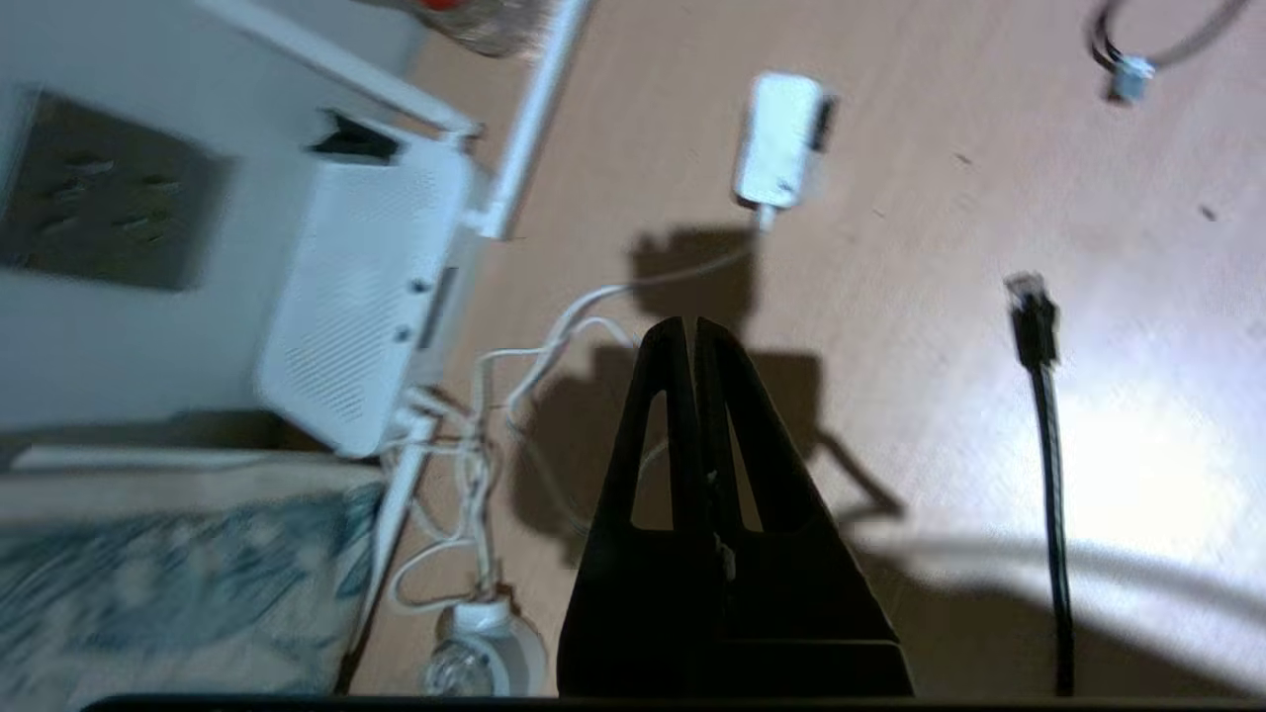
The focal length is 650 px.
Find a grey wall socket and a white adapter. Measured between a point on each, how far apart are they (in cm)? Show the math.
Grey wall socket: pixel (104, 204), depth ≈ 32.3 cm
White adapter: pixel (780, 143), depth ≈ 30.2 cm
Difference in the image plane ≈ 33.6 cm
Depth difference = 32.3 − 30.2 = 2.1 cm
Total distance = √(difference in the image plane² + depth difference²) = √(33.6² + 2.1²) = 33.7 cm
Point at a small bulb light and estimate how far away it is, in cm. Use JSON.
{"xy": [480, 652], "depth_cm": 36.6}
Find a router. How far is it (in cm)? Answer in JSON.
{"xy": [360, 307], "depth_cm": 41.6}
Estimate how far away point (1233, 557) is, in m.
0.268
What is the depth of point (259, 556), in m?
0.369
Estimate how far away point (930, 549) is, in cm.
31.4
